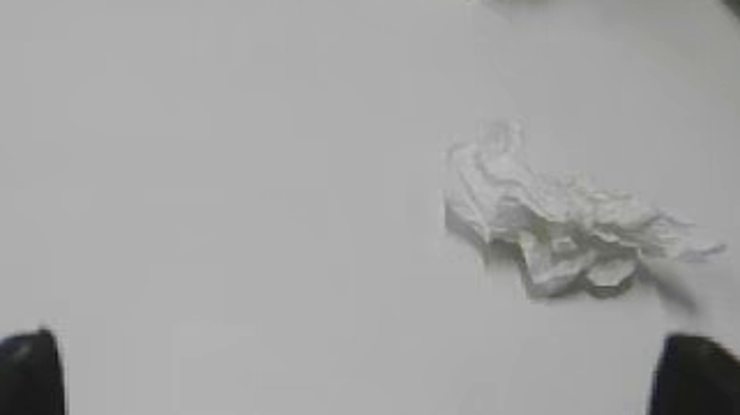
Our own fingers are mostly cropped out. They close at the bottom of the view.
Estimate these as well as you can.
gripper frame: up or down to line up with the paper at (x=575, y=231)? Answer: down
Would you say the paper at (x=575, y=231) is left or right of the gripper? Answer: right
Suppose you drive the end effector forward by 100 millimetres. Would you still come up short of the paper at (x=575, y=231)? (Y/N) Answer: Y
